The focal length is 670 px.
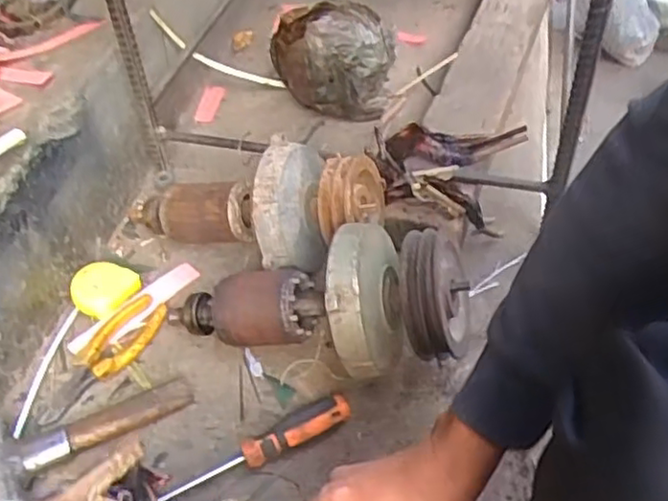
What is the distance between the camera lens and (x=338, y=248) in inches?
23.68

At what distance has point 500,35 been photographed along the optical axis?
1.024 meters

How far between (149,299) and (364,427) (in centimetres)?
28.5

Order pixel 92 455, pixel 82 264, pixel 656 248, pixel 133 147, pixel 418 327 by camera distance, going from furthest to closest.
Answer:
pixel 133 147 > pixel 82 264 > pixel 92 455 > pixel 418 327 > pixel 656 248

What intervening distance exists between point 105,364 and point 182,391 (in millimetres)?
88

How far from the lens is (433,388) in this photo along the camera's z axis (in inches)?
26.92

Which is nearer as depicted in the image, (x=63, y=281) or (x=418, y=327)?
(x=418, y=327)

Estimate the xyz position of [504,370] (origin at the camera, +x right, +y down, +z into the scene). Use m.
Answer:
(0.103, 0.072, 0.400)

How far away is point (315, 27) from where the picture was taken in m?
0.922

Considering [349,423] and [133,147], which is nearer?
[349,423]

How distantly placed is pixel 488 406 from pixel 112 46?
0.638 metres

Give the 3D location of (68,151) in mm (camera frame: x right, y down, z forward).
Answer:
(-295, -110, 755)

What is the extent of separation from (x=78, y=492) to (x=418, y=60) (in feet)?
3.101

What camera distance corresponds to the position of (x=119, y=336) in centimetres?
74.3

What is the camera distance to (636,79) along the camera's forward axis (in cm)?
132.7

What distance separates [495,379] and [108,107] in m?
0.628

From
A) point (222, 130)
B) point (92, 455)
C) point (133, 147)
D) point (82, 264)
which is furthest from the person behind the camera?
point (222, 130)

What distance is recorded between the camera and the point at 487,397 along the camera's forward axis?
0.401m

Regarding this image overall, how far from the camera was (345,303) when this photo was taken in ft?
1.911

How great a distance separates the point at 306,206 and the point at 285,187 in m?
0.043

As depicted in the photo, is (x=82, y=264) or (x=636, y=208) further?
(x=82, y=264)

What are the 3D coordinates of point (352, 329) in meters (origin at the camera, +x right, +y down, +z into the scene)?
(0.016, 0.069, 0.589)

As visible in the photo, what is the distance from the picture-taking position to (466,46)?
1.013 m
